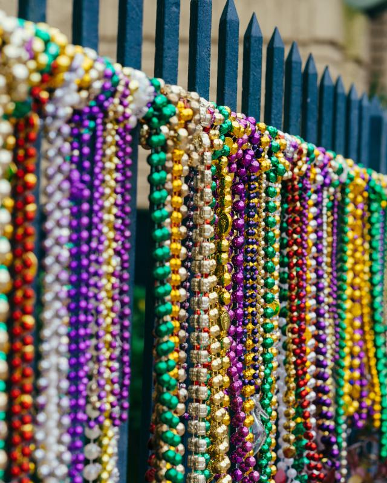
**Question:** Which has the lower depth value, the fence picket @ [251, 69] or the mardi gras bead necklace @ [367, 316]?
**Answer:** the fence picket

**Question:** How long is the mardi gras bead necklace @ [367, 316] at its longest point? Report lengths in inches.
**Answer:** about 16.2 inches

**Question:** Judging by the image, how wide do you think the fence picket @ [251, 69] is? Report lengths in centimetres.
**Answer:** about 2.4 centimetres

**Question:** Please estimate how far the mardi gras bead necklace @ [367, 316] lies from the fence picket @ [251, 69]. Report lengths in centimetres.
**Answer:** about 49.9 centimetres

